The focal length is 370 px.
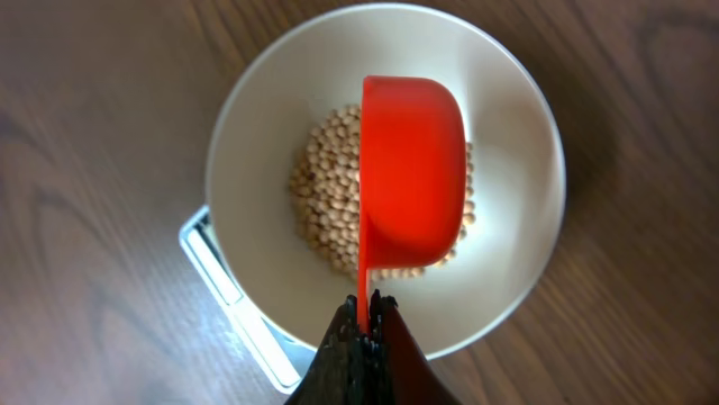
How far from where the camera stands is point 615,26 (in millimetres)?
239

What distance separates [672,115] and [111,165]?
425mm

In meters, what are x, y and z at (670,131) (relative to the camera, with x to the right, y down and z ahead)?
(0.201, -0.045, 0.232)

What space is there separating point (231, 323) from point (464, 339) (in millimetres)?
201

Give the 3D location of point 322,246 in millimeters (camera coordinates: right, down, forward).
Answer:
(-21, 29, 230)

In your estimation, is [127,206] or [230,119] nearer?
[230,119]

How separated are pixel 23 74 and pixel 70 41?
5.9cm

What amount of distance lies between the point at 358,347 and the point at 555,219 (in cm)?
11.3

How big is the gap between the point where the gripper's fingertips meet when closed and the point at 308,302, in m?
0.110

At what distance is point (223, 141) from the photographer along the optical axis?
0.601 feet

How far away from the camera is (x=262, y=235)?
20.5 centimetres

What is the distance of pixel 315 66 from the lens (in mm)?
193

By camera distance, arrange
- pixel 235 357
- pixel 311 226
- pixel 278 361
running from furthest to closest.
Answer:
pixel 235 357
pixel 278 361
pixel 311 226

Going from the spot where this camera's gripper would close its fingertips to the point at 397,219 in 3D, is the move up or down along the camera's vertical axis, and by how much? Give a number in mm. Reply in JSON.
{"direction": "up", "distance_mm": 30}

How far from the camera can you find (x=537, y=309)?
24.5cm

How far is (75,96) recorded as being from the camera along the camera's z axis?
32.5 cm

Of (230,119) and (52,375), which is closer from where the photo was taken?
(230,119)

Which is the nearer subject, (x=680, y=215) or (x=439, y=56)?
(x=439, y=56)

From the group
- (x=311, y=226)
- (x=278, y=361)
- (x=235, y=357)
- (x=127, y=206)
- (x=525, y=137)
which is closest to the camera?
(x=525, y=137)

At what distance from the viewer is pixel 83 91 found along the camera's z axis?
0.323 m

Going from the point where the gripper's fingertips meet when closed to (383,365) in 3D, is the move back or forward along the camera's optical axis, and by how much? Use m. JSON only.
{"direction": "back", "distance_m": 0.030}

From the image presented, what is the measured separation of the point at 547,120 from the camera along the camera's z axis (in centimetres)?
15.1

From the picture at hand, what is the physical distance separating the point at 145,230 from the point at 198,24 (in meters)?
0.178

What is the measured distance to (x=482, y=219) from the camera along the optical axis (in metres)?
0.211

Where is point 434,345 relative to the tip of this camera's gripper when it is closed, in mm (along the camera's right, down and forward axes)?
(35, 31, 69)

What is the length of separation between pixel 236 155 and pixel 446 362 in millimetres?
198

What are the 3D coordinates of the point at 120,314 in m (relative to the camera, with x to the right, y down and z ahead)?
(-0.203, 0.098, 0.312)
